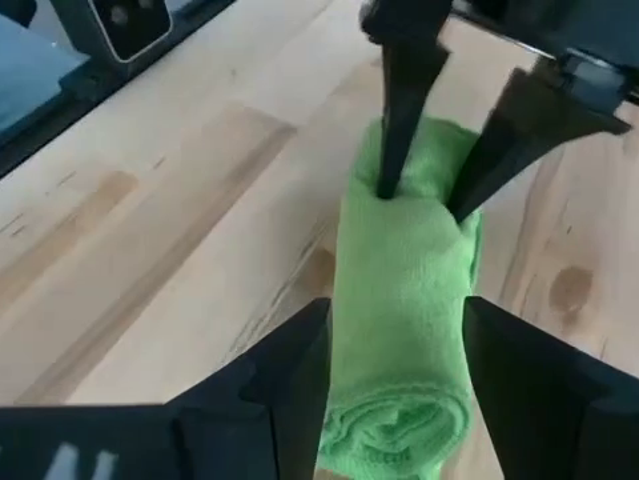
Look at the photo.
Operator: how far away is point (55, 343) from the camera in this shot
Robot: about 0.167 meters
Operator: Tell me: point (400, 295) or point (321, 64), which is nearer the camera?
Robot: point (400, 295)
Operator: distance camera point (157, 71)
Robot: about 0.244 meters
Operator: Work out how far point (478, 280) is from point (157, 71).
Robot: about 0.201 meters
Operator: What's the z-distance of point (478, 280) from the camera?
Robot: about 0.188 meters
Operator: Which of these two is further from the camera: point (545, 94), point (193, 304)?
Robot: point (193, 304)
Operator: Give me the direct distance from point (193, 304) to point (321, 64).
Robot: about 0.159 meters
